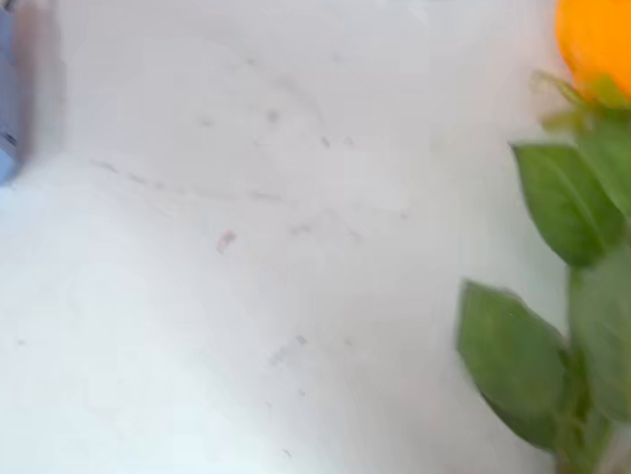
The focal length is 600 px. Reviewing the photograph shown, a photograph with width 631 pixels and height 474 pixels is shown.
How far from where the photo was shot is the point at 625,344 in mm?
229

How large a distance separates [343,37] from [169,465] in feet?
0.693

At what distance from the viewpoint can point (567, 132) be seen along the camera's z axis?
0.918ft

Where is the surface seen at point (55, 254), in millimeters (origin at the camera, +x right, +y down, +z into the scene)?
(-134, 8, 285)

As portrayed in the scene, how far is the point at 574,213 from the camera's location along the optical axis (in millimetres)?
251

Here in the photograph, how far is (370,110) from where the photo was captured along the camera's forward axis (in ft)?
0.972

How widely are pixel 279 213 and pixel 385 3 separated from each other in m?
0.119

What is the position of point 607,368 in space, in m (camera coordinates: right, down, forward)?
(0.097, 0.043, 0.228)

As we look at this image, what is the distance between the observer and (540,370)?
237mm

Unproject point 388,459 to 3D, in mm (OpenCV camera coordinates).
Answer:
(26, 80, 237)

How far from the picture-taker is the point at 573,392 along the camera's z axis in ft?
0.767

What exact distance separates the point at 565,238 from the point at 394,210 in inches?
2.60

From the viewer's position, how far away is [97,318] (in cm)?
27.0

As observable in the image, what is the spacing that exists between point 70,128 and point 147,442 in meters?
0.168

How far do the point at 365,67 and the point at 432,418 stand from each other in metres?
0.159

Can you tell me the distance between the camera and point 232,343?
26.0cm

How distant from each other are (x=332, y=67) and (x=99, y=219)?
0.138 metres

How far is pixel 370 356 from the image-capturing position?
0.252 m

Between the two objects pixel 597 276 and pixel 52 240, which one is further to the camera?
pixel 52 240
